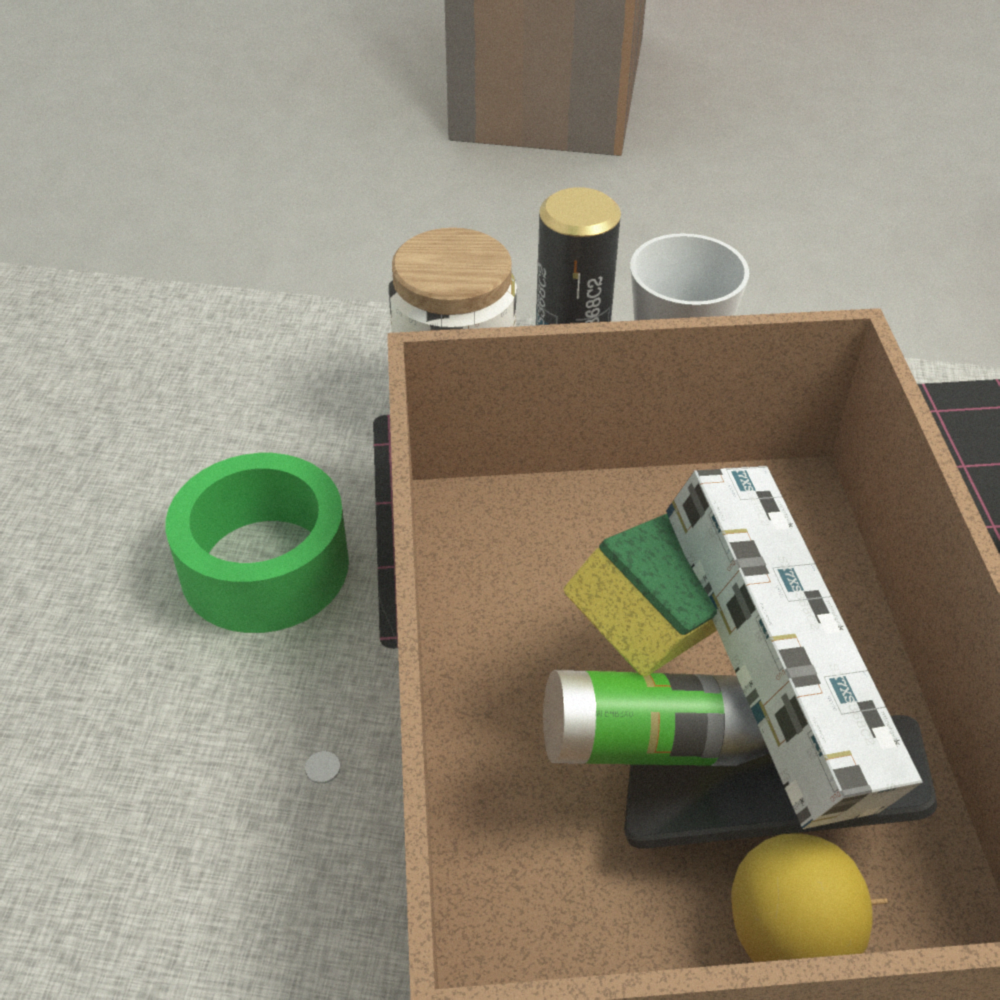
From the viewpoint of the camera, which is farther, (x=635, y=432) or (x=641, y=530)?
(x=635, y=432)

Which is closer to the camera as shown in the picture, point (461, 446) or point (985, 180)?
point (461, 446)

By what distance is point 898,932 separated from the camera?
59.6cm

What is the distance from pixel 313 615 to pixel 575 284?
0.276m

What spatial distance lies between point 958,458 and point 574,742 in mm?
401

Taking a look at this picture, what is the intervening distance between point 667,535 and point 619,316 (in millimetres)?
1456

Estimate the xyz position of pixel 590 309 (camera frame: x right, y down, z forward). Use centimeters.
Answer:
(6.1, -12.8, 82.2)

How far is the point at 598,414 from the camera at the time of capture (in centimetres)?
77.5

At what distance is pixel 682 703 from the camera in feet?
1.905

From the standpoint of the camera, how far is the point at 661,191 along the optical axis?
90.58 inches

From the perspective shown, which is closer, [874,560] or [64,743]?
[64,743]

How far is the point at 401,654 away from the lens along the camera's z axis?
22.23 inches

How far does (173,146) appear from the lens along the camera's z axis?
2.401 metres

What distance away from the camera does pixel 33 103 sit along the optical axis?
2.512 m

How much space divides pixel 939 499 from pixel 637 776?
8.62 inches

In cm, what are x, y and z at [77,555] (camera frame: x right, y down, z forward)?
(-26.4, 3.5, 76.3)

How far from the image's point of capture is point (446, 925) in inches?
23.50
